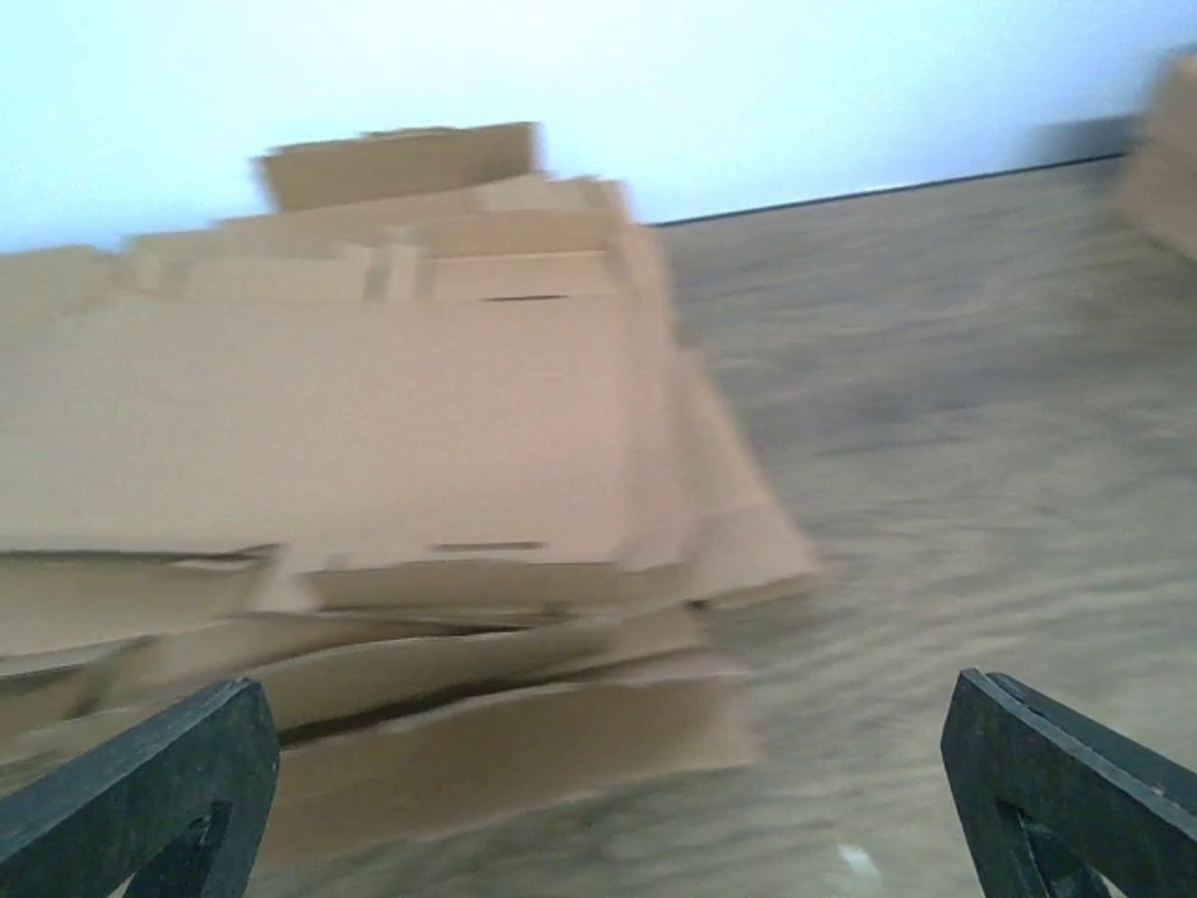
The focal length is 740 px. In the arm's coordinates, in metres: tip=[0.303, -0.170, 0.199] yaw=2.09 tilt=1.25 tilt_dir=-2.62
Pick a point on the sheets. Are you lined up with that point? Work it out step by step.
Sheets: at (374, 431)
Going straight down, the gripper lands: below the image
Gap right in the image ≈ -0.121 m
Gap up in the image ≈ 0.242 m
Image right, in the arm's axes = (cos(yaw), sin(yaw)) = (cos(2.09), sin(2.09)) = (-0.496, 0.868)
Image up, in the arm's axes = (-sin(yaw), cos(yaw)) = (-0.868, -0.496)
Move = gap right × image right + gap up × image up = -0.121 × (-0.496, 0.868) + 0.242 × (-0.868, -0.496) = (-0.150, -0.225) m
Goal = tip + move = (0.303, -0.170) + (-0.150, -0.225) = (0.153, -0.395) m
Distance to move = √((-0.150)² + (-0.225)²) = 0.270 m
Lined up (within 0.02 m)? 0.270 ≥ 0.02, so no
